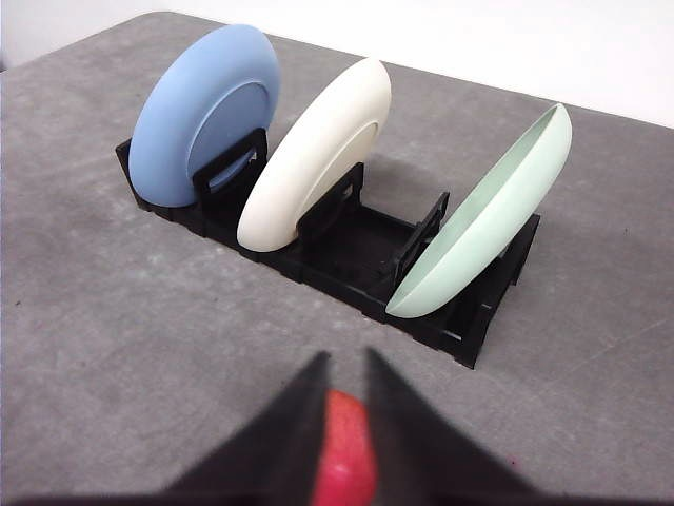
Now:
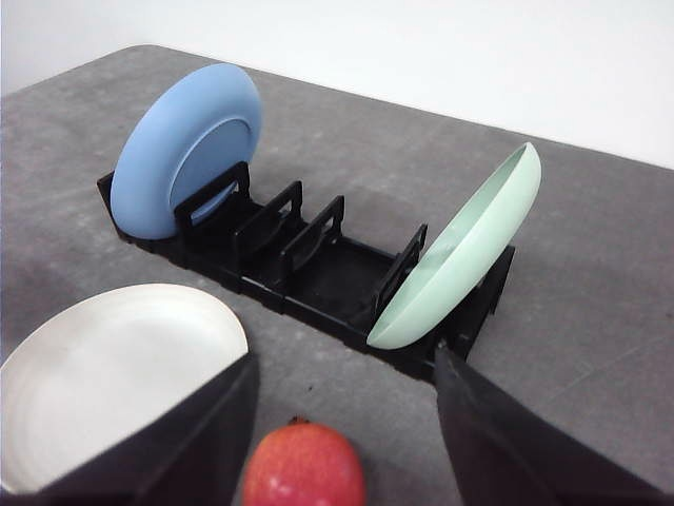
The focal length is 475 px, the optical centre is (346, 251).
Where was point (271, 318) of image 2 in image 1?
[289, 287]
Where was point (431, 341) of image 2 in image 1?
[451, 310]
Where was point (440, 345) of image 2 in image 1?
[460, 314]
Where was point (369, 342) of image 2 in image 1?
[387, 310]
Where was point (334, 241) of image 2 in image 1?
[353, 210]
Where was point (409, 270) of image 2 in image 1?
[429, 239]
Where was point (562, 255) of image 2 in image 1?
[588, 226]
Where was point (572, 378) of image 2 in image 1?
[595, 351]
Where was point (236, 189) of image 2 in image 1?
[254, 157]
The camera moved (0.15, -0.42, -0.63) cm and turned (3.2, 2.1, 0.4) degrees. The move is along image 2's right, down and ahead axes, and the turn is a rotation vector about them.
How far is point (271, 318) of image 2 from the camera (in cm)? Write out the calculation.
Same point in image 1: (289, 287)
Lens distortion: small
Corrected for the turn = (289, 287) rotated by (-3.2, -2.1, -0.4) degrees = (271, 315)
Disparity in y = 315 - 318 = -3 px, too small to triangulate
Estimated depth ≈ 45.7 cm
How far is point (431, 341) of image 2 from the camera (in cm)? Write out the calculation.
Same point in image 1: (451, 310)
Lens distortion: small
Corrected for the turn = (451, 310) rotated by (-3.2, -2.1, -0.4) degrees = (434, 336)
Disparity in y = 336 - 341 = -5 px, too small to triangulate
Estimated depth ≈ 38.0 cm
